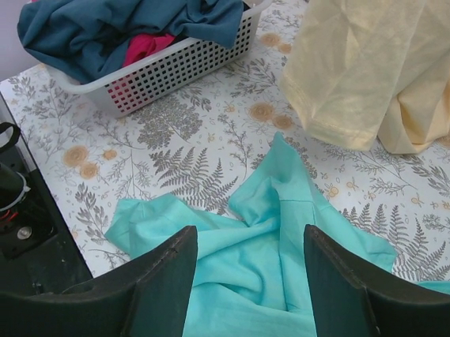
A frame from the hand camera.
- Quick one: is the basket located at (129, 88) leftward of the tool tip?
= Yes.
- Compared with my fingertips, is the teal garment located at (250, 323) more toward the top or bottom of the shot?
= Bottom.
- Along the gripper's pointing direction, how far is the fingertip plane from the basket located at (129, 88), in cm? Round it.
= 33
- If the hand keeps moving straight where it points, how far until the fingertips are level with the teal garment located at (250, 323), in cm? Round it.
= 2
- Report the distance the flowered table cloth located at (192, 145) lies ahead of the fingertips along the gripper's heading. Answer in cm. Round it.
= 29
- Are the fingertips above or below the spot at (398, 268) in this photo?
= Above.
